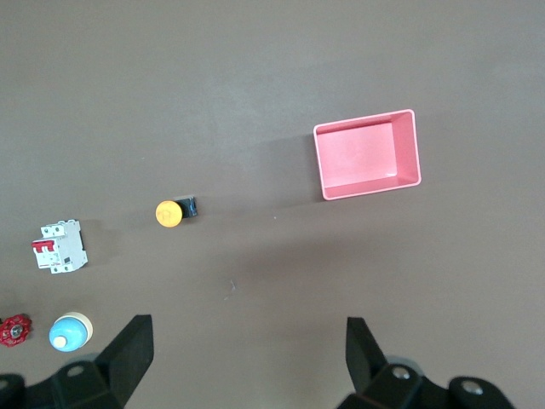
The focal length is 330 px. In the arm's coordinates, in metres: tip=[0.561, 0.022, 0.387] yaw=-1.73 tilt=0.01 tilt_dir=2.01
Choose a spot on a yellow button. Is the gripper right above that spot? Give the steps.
Yellow button: at (169, 215)
Spot straight below the gripper: (268, 213)
Offset right in the picture ≈ -0.140 m
Offset up in the picture ≈ 0.011 m
Picture right, in the arm's axes = (cos(yaw), sin(yaw)) = (cos(-1.73), sin(-1.73)) = (-0.159, -0.987)
Picture up, in the arm's axes = (-sin(yaw), cos(yaw)) = (0.987, -0.159)
Move = offset right × picture right + offset up × picture up = -0.140 × (-0.159, -0.987) + 0.011 × (0.987, -0.159) = (0.033, 0.136) m
Target = tip + move = (0.561, 0.022) + (0.033, 0.136) = (0.594, 0.158) m
Distance to move = √(0.033² + 0.136²) = 0.140 m
Lined up (within 0.02 m)? 0.140 ≥ 0.02, so no
